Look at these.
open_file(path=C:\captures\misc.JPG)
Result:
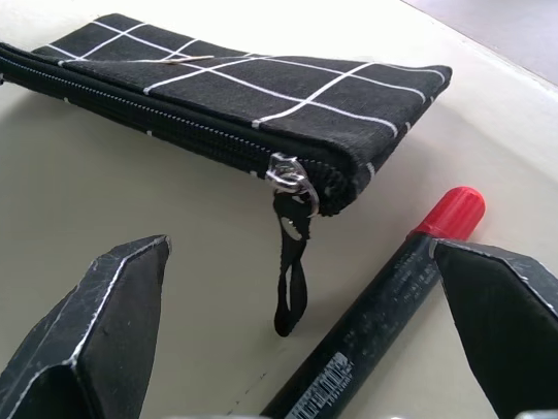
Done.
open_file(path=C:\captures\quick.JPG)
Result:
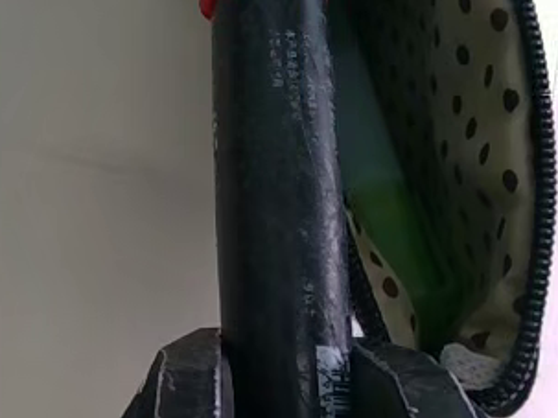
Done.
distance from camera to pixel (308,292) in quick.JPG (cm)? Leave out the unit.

9.2

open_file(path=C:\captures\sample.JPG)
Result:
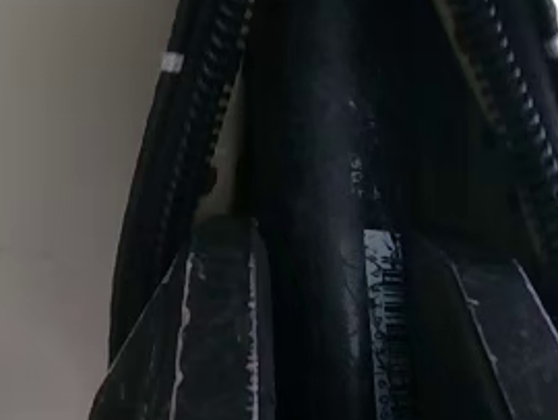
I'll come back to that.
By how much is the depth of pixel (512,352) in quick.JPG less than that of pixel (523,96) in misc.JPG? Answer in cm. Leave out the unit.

9.0

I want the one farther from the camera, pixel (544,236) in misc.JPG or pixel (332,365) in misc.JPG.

pixel (544,236) in misc.JPG

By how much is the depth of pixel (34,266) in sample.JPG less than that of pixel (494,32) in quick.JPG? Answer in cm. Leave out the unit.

2.5

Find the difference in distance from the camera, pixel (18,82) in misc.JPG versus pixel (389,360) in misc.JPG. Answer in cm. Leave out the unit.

2.9

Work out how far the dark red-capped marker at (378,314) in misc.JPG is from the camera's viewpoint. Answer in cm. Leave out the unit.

13.6

